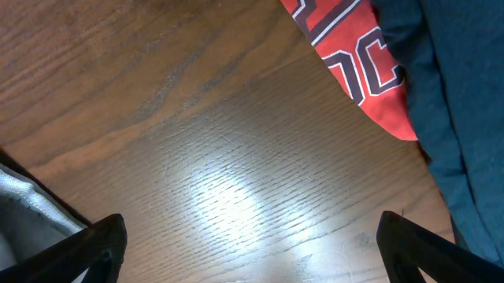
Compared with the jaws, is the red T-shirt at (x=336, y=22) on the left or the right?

right

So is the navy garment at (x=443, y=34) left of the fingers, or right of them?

right

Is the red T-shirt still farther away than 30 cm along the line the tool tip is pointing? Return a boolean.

false

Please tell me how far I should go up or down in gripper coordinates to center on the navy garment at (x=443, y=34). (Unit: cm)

up by 6.6 cm

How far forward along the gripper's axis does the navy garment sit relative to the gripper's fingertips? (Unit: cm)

9.8 cm

